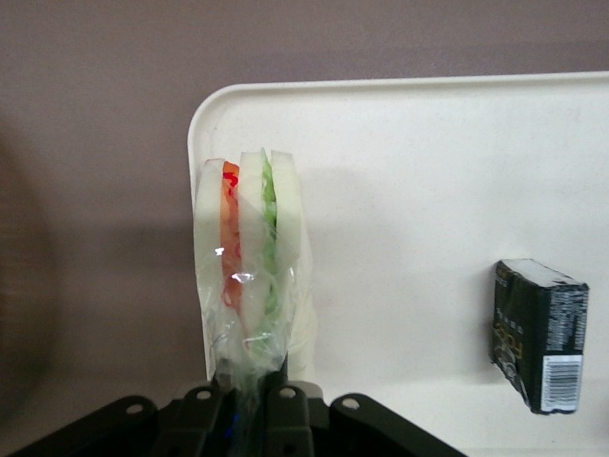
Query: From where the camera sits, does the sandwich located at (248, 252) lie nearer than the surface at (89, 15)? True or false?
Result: true
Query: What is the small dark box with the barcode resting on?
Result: The white tray
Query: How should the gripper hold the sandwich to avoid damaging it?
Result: Gently, without squeezing hard
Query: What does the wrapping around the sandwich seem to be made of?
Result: It seems to be made of clear, thin plastic.
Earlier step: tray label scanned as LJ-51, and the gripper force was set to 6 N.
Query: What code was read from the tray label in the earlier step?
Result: LJ-51
